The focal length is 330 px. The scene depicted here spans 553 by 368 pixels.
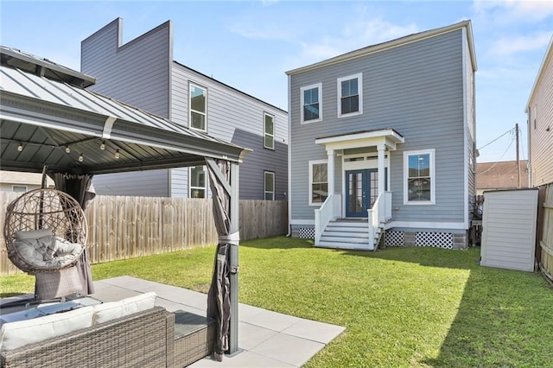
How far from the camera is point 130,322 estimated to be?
243 cm

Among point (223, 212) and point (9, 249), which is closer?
point (223, 212)

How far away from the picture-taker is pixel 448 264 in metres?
7.62

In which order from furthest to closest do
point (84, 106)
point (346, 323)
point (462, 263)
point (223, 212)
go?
point (462, 263) → point (346, 323) → point (223, 212) → point (84, 106)

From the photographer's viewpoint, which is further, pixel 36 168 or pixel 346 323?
pixel 36 168

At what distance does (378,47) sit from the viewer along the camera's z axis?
11.4 meters

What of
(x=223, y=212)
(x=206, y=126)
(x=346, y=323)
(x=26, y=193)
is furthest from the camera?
(x=206, y=126)

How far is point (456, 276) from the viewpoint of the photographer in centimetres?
646

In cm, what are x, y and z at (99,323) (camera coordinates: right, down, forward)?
(-125, 99, 232)

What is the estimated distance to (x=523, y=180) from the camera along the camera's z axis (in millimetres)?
30094

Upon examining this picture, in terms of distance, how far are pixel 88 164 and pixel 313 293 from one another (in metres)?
4.29

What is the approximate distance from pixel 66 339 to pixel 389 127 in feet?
35.9

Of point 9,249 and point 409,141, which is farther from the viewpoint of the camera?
point 409,141

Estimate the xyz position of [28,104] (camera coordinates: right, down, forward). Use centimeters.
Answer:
(-155, -50, 203)

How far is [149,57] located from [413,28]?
9.26 m

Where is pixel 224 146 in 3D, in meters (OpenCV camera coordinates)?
(-0.56, -0.40, 3.51)

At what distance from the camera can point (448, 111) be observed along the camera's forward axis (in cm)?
1031

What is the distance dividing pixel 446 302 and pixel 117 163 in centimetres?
543

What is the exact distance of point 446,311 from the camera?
14.6 ft

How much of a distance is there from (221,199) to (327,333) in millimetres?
1984

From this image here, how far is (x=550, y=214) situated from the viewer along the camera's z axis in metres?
6.46

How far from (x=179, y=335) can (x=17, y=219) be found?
386 cm

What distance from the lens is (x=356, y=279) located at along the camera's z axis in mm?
6234
